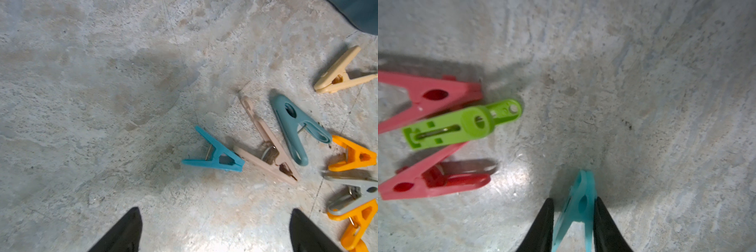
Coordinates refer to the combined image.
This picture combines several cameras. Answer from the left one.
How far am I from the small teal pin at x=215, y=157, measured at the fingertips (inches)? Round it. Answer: approximately 2 inches
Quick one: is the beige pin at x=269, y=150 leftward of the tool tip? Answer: nope
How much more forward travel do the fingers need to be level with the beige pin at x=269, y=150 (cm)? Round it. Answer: approximately 7 centimeters
